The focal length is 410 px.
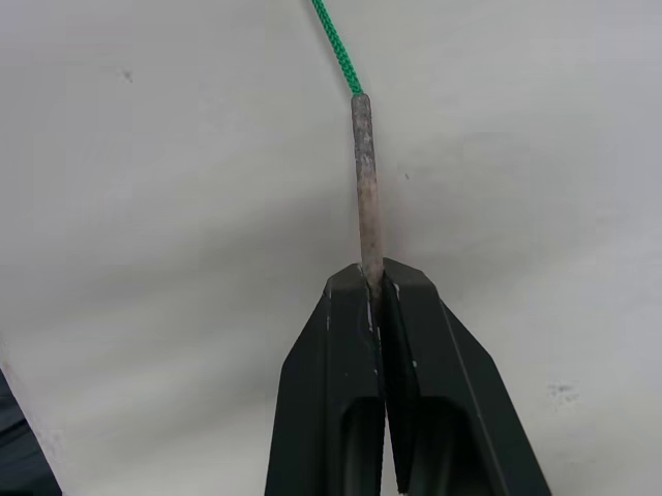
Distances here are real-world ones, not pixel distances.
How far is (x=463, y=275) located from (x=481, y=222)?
0.048 ft

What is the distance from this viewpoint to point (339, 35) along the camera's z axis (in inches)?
3.98

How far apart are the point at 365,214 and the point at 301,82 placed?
39mm

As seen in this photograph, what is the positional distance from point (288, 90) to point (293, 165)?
2.0cm

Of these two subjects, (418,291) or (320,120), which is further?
(320,120)

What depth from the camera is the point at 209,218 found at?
10.6cm

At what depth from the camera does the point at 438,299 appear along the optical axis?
0.074 meters

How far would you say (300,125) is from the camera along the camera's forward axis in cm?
10.5

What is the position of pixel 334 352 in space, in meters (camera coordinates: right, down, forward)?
(0.001, 0.017, 0.063)

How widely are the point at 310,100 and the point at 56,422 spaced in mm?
112

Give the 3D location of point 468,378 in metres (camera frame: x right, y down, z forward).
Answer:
(0.021, 0.020, 0.061)

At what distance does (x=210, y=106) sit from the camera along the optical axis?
0.106 metres

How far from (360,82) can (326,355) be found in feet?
0.228

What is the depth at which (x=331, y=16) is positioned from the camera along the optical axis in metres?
0.101

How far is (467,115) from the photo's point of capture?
0.106 meters

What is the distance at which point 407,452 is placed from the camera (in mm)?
66

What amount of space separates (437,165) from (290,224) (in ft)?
0.134

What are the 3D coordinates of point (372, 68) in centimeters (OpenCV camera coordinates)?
(1.1, -4.4, 10.2)

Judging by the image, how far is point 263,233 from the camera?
0.106m

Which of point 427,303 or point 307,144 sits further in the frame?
point 307,144

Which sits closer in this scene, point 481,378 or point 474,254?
point 481,378
